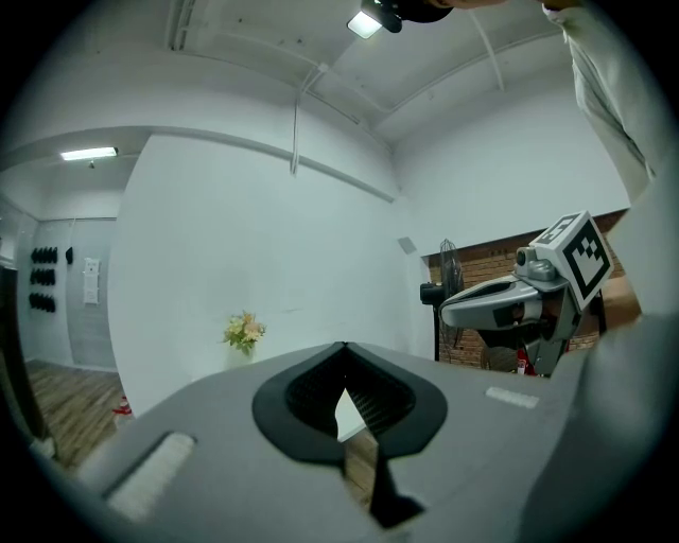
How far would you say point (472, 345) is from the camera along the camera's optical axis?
136.4cm

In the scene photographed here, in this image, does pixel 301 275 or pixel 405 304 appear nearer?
pixel 301 275

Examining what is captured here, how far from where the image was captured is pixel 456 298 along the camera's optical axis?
165 mm

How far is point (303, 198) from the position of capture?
3.453 ft

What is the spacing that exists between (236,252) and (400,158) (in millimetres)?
2307

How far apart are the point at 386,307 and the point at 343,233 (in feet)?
2.529

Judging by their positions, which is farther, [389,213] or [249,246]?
[389,213]

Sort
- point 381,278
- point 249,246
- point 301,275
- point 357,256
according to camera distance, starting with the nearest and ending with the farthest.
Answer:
point 249,246
point 301,275
point 357,256
point 381,278

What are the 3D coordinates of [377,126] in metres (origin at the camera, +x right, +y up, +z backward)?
(0.478, 1.889, -1.673)

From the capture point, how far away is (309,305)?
3.146 feet

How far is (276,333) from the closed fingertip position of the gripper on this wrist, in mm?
841

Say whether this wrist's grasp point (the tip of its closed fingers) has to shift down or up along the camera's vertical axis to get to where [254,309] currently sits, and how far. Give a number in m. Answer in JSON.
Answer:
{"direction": "down", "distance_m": 0.154}

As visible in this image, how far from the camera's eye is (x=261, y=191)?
0.868 metres

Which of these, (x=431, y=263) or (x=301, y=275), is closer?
(x=301, y=275)

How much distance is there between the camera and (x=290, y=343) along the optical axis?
0.843 meters

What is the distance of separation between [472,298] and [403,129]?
103.21 inches

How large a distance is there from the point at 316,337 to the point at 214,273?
0.682 metres

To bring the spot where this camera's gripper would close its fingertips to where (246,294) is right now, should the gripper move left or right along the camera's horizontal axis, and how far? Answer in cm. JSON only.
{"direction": "left", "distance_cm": 49.3}

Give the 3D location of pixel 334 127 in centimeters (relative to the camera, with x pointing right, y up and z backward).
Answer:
(-6.3, 144.2, -131.3)

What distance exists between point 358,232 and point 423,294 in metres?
0.718

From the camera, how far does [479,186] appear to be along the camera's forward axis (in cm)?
123.4

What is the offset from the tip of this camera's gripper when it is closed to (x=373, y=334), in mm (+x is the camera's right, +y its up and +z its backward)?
(268, -493, -1157)

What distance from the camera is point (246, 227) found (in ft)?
2.601

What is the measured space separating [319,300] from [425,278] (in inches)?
52.53

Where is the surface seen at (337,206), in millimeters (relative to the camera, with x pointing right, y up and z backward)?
(-24, 511, -1241)

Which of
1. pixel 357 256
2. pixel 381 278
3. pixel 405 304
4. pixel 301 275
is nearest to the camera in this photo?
pixel 301 275

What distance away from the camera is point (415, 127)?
1667mm
